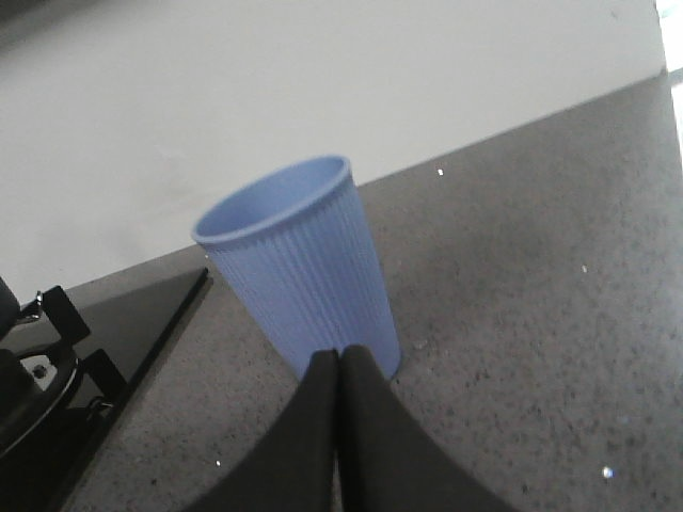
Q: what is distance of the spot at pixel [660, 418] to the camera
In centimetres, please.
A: 19
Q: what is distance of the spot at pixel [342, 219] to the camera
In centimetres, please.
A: 23
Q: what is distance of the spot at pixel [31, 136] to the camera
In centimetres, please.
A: 58
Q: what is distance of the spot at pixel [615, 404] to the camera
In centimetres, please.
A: 21
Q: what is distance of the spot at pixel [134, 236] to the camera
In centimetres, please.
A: 62
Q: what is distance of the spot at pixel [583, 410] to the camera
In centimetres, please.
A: 21
